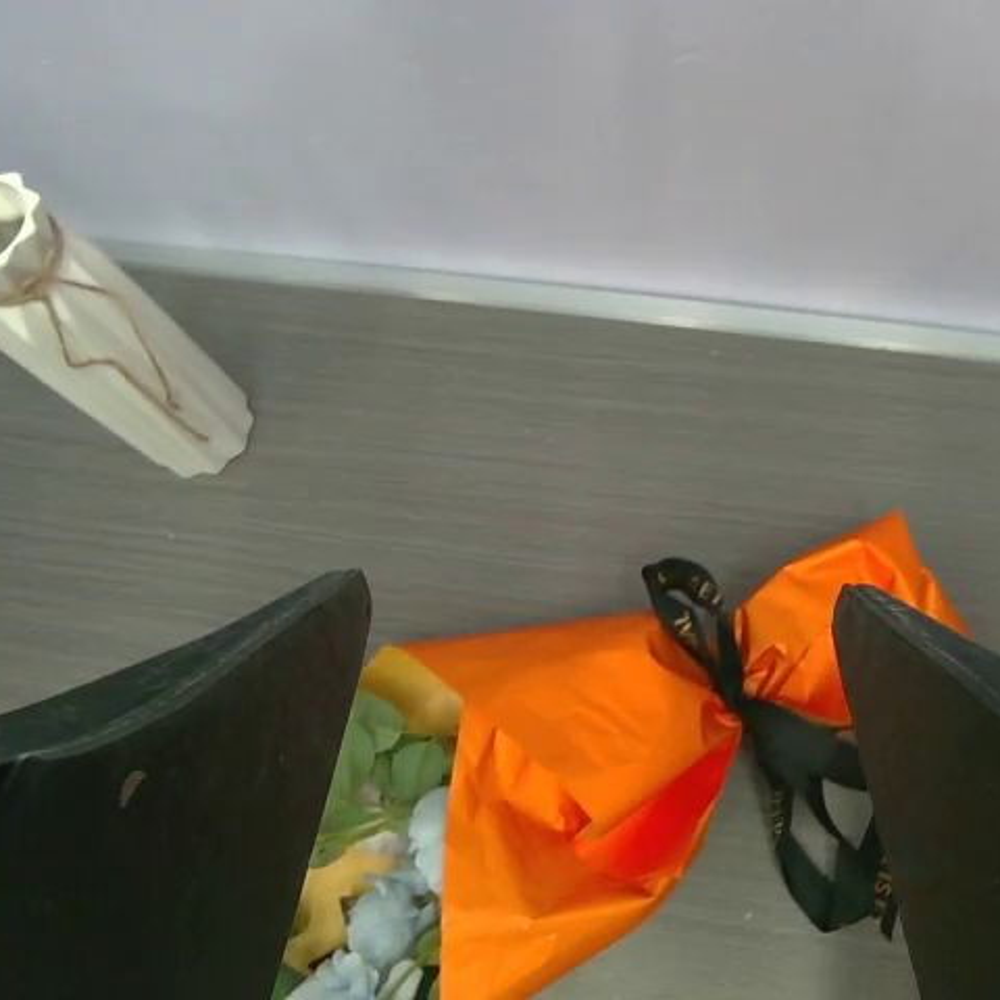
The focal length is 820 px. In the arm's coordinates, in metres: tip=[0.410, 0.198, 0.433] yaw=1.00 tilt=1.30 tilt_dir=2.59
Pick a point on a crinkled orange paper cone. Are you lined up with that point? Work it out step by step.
Crinkled orange paper cone: at (596, 748)
Where the gripper would land if lowered vertically: (638, 773)
Gap right in the image ≈ -0.022 m
Gap up in the image ≈ 0.012 m
Image right, in the arm's axes = (cos(yaw), sin(yaw)) = (cos(1.00), sin(1.00)) = (0.540, 0.841)
Image up, in the arm's axes = (-sin(yaw), cos(yaw)) = (-0.841, 0.540)
Move = gap right · image right + gap up · image up = -0.022 · (0.540, 0.841) + 0.012 · (-0.841, 0.540) = (-0.022, -0.012) m
New position = tip + move = (0.410, 0.198) + (-0.022, -0.012) = (0.388, 0.186) m
Distance to move = √((-0.022)² + (-0.012)²) = 0.025 m
Lined up (within 0.02 m)? 0.025 ≥ 0.02, so no
